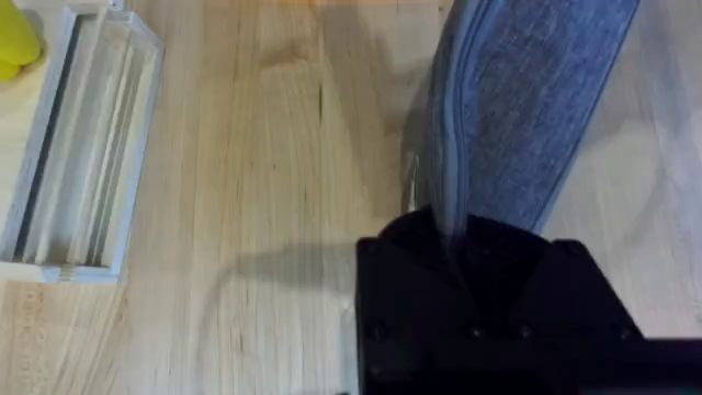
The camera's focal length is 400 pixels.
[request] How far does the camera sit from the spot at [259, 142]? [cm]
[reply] 29.4 cm
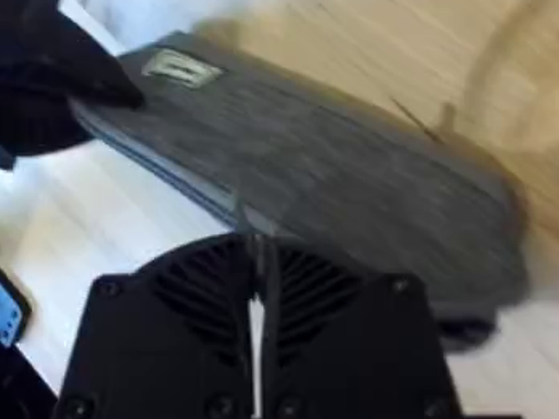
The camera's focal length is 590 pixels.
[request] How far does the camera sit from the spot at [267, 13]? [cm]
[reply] 30.9 cm
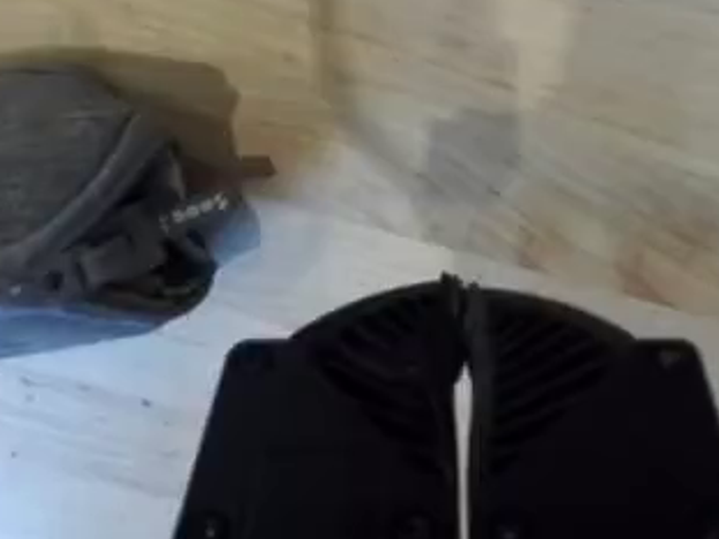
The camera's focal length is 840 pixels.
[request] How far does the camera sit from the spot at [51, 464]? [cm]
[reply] 34.8 cm
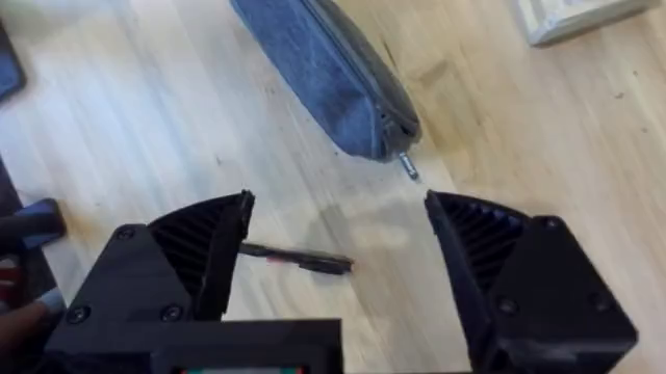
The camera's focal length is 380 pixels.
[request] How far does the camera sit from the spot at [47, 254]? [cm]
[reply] 44.3 cm
